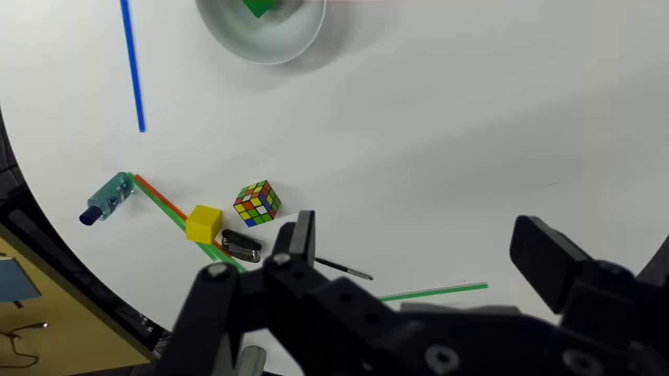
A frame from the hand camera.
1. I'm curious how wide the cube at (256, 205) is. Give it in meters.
~0.075 m
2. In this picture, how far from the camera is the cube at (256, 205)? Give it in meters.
~0.617 m
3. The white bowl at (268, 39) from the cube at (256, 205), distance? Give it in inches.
~10.6 in
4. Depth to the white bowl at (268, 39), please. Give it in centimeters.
~48.8 cm
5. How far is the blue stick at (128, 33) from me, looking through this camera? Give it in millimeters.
~521 mm
